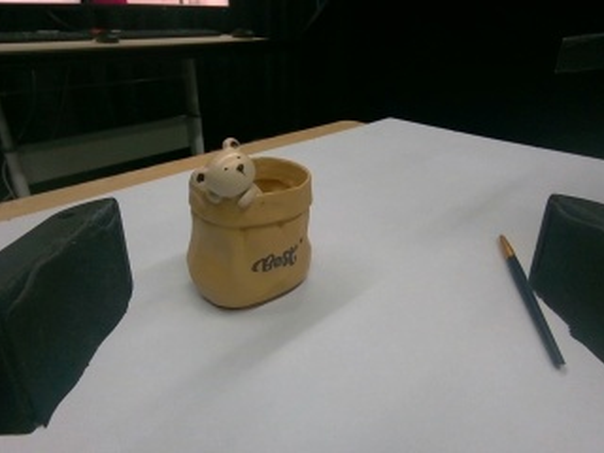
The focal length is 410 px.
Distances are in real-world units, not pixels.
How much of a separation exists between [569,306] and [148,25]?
6.892ft

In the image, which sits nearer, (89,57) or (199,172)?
(199,172)

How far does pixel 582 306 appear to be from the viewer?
0.237 ft

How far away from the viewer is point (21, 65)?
39.08 inches

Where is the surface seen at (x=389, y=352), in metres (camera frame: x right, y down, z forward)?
(0.050, 0.071, 0.232)

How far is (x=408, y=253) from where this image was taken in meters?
0.330

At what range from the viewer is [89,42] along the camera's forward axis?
1.272 meters

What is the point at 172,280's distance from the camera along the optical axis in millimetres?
291

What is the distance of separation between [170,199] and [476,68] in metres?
0.874

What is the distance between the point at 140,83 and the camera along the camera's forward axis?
186.3cm

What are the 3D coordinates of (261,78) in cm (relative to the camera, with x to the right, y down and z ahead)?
(-25.9, -94.6, 261.5)

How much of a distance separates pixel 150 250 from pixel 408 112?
105.9cm

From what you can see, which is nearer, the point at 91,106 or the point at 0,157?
the point at 0,157

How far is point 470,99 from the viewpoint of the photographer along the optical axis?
1.020m

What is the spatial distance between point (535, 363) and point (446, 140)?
0.477 metres

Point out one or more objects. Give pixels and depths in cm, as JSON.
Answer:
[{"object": "pot", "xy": [250, 242], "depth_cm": 24.1}]

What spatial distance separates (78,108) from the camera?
1745mm

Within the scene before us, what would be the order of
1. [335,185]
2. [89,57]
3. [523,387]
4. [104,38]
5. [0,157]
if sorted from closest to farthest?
[523,387]
[335,185]
[89,57]
[104,38]
[0,157]
